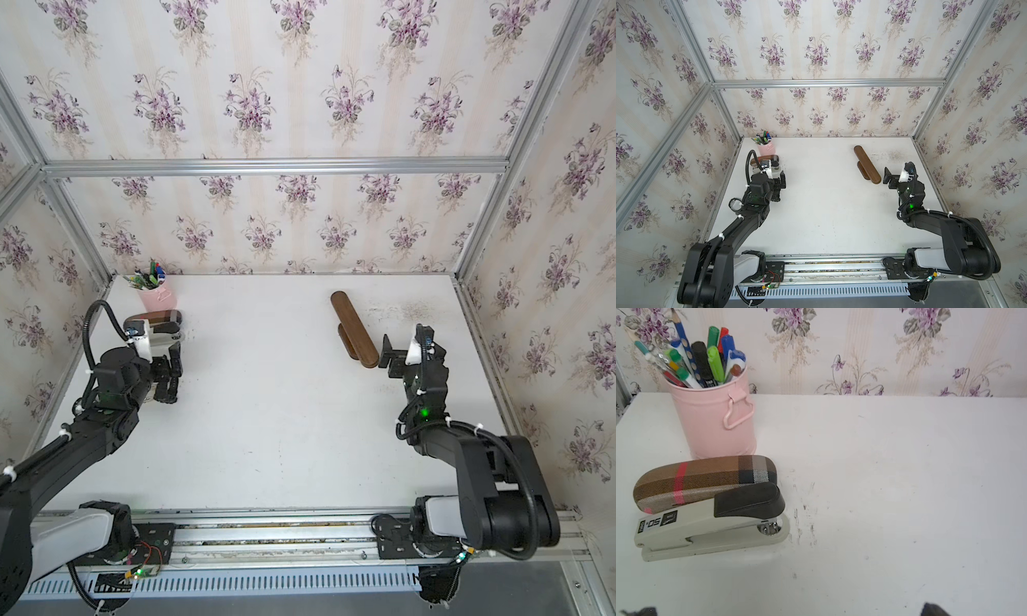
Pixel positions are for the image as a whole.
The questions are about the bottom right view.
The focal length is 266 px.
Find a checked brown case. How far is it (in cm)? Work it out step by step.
Pixel: (703, 481)
Edge pixels: (633, 496), (772, 462)
Apparent size = √((772 − 633)² + (496 − 462)²) = 143 px
Actual size ≈ 15.4 cm
Depth = focal length × actual size / apparent size = 266 × 15.4 / 143 = 28.6 cm
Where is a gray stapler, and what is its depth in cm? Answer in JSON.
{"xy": [711, 526], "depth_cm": 25.4}
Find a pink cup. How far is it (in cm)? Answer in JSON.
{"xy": [715, 420], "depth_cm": 29.2}
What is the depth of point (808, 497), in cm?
32.2
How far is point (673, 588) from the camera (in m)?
0.252
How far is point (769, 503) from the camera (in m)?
0.254
